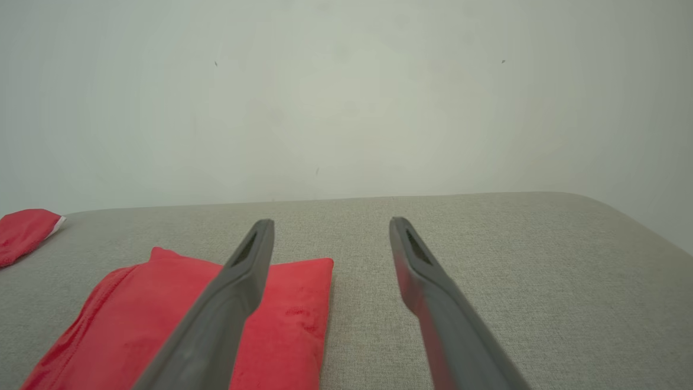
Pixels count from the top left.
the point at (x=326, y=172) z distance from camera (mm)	674
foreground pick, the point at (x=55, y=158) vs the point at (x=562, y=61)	point at (x=562, y=61)
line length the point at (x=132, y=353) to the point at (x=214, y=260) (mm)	151
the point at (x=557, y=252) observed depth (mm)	314
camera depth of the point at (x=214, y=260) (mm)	334
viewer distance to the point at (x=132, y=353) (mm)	187
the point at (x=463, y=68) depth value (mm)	573
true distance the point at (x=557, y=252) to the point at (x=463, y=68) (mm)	400
